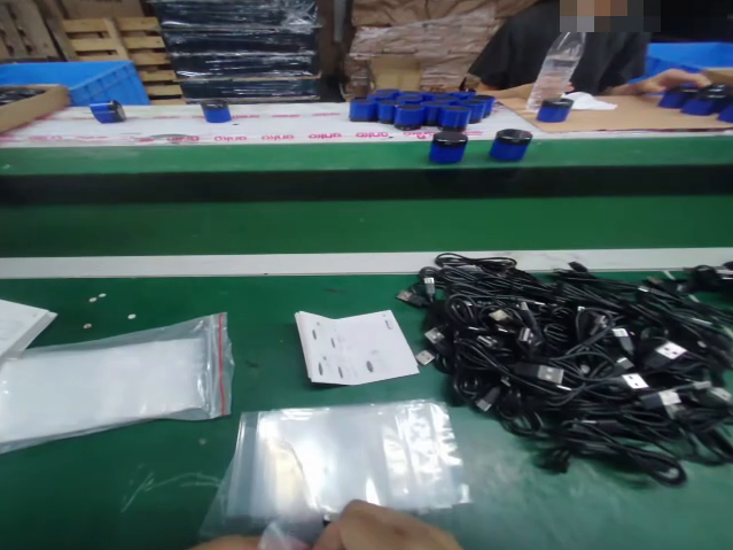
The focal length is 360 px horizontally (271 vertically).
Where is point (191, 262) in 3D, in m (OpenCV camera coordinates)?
(-0.205, -0.020, 0.401)

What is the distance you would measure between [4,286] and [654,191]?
993 millimetres

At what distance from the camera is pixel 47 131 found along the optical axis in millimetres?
676

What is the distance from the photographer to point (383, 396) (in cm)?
29.8

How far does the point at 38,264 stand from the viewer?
37.8 cm

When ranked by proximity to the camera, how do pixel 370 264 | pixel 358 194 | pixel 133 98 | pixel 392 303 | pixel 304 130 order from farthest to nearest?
pixel 133 98 → pixel 304 130 → pixel 358 194 → pixel 370 264 → pixel 392 303

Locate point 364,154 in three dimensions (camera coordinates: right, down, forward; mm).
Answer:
(-5, -301, 652)

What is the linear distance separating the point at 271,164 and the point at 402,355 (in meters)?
0.501

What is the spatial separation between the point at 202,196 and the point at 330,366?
49.4cm

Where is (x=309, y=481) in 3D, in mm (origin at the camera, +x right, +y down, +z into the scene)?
(-39, 177, 250)

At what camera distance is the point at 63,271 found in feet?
1.233

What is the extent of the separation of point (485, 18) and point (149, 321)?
343.1 cm

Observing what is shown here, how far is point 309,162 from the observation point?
62.3 centimetres

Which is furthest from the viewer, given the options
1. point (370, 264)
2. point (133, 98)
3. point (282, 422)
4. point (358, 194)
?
point (133, 98)

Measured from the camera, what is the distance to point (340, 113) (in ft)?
2.618

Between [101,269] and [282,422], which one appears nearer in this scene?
[282,422]

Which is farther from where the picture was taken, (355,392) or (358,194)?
(358,194)

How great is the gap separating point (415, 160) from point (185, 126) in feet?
1.679

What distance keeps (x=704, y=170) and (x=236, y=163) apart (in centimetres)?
83.9

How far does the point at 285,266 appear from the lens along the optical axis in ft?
1.300

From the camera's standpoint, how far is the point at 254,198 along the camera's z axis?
0.617 meters

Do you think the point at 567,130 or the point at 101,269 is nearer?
the point at 101,269

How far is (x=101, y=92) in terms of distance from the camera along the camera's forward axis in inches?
40.01
